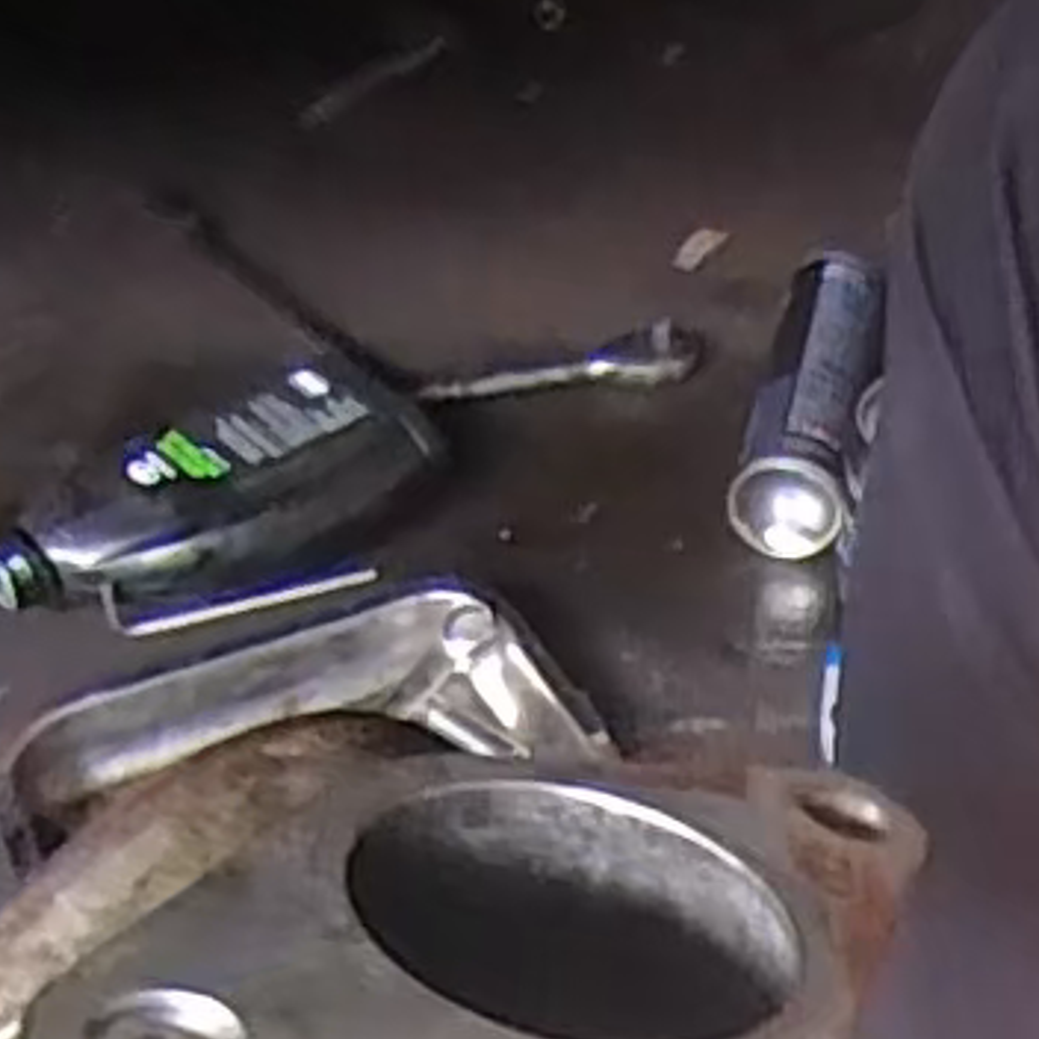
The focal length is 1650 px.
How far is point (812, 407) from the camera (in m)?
0.96
